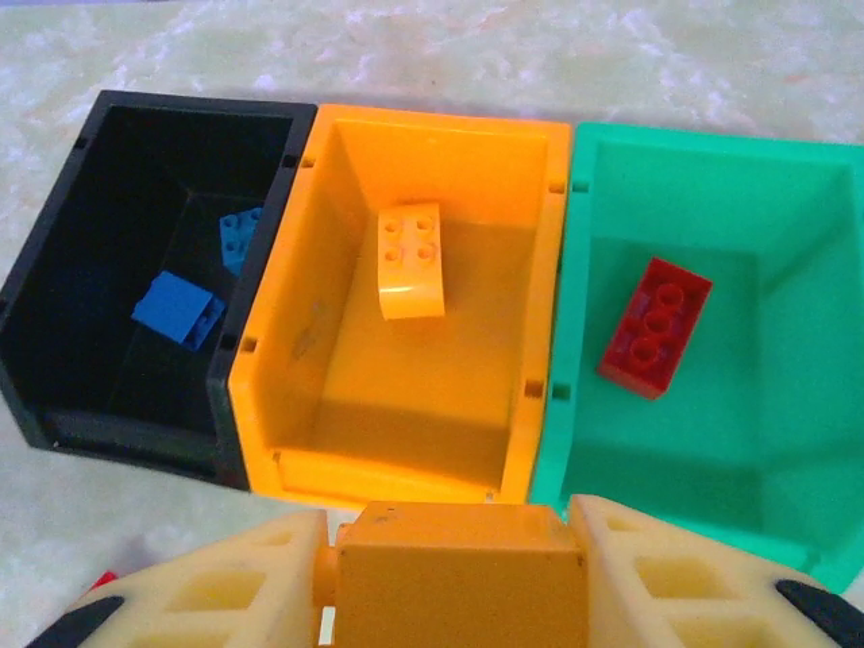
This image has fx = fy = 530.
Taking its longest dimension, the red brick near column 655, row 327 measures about 65 mm.
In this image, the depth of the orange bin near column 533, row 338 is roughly 201 mm.
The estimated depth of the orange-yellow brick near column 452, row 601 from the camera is 72 mm.
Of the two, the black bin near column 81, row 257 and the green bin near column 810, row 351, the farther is the black bin.
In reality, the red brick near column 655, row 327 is 32 mm wide.
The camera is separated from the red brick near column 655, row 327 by 255 mm.
